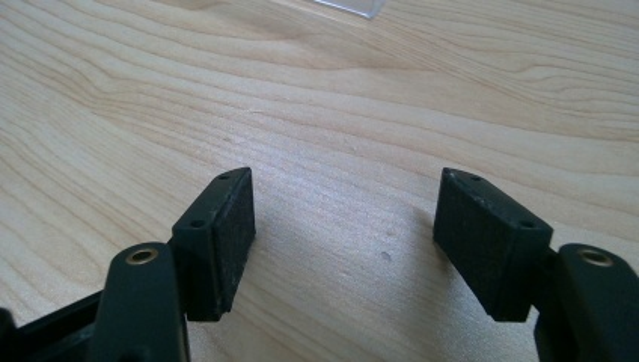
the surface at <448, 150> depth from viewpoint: 0.127 metres
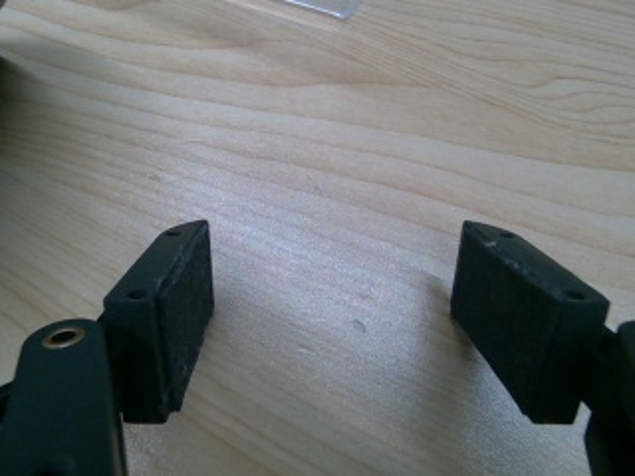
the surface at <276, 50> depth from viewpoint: 0.157 metres
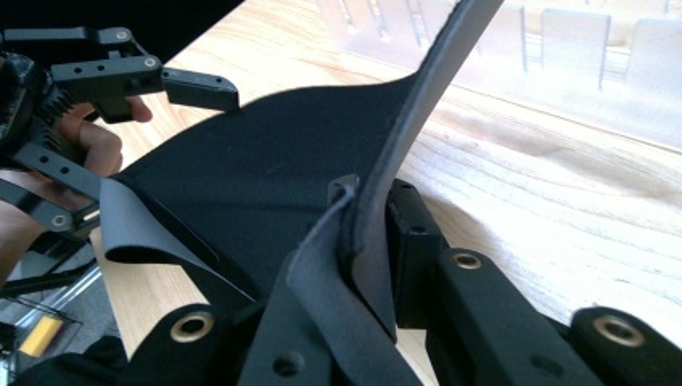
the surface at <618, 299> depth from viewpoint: 0.149 metres
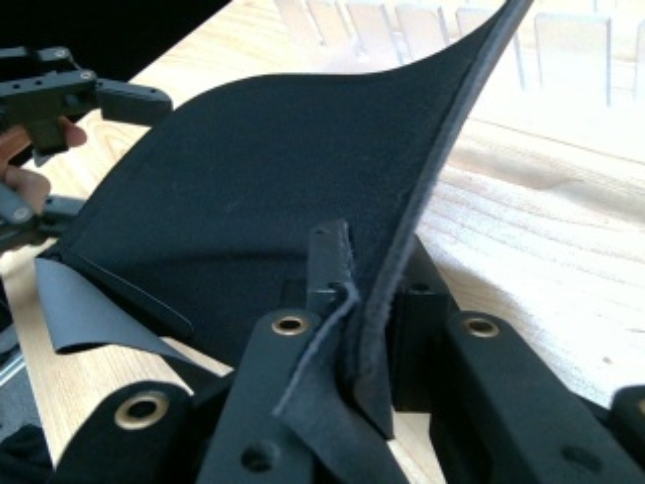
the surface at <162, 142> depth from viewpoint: 0.216 metres
